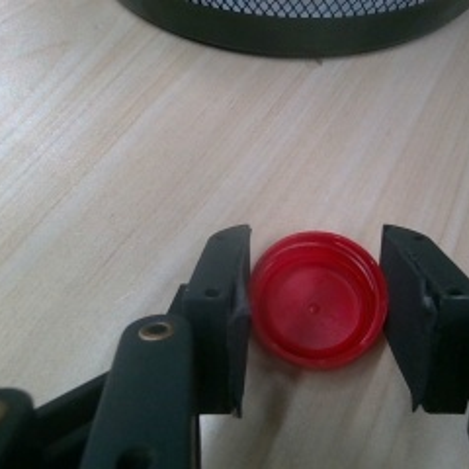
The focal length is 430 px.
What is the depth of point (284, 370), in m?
0.10
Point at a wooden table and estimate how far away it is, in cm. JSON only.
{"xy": [8, 147], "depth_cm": 13.4}
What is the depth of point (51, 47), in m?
0.16
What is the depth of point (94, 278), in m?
0.11
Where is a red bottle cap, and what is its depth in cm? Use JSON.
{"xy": [317, 298], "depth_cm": 9.2}
